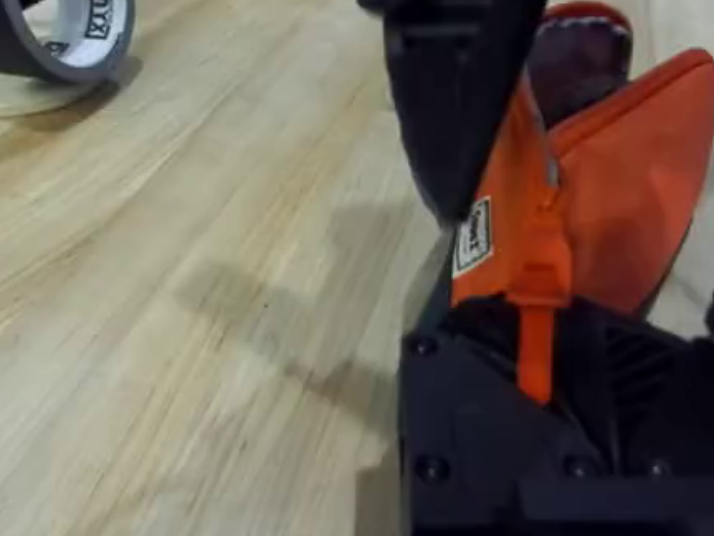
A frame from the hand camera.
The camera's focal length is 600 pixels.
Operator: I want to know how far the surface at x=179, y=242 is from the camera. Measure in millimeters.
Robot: It's 291 millimeters away.
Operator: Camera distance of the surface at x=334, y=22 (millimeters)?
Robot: Its depth is about 467 millimeters.
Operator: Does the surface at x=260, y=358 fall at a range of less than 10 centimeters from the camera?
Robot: No.
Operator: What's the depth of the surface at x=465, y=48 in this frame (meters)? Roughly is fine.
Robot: The surface at x=465, y=48 sits about 0.16 meters away.
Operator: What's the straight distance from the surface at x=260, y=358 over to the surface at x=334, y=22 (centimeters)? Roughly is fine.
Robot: 32 centimeters
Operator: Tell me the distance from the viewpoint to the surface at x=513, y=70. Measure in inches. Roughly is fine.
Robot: Its depth is about 6 inches.
